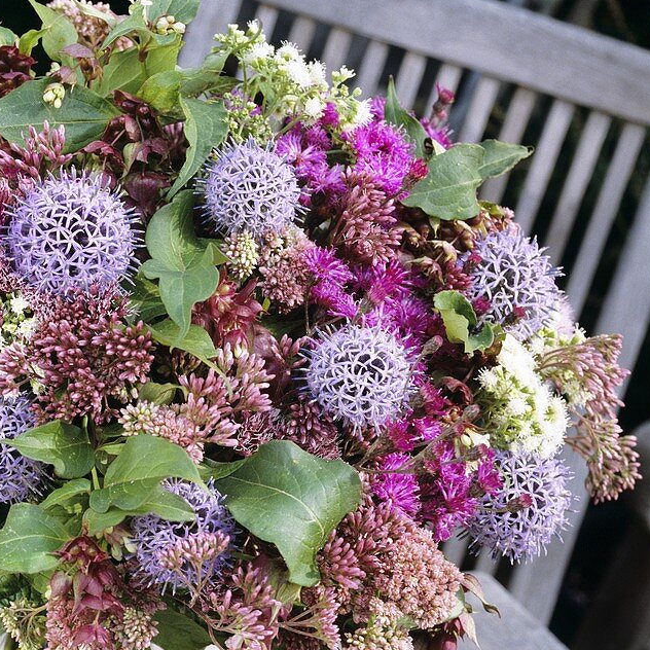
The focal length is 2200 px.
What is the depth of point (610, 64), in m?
1.516
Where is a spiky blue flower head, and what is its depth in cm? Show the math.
Position in the image: (72, 235)
Edge pixels: (5, 244), (137, 225)
Size in the image = sqrt((137 - 5)**2 + (244 - 225)**2) = 133 px
True size ~ 5.3 cm
Distance = focal length * true size / size in the image = 2200 * 5.3 / 133 = 87.7 cm
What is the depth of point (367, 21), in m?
1.514
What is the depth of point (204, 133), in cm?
91.0
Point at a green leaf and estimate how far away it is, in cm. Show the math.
Position in the image: (291, 501)
Edge pixels: (244, 462), (329, 534)
Size in the image = sqrt((329 - 244)**2 + (534 - 462)**2) = 111 px
True size ~ 4.5 cm
Distance = focal length * true size / size in the image = 2200 * 4.5 / 111 = 89.2 cm
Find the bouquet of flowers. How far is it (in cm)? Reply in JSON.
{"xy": [178, 354], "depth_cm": 91.1}
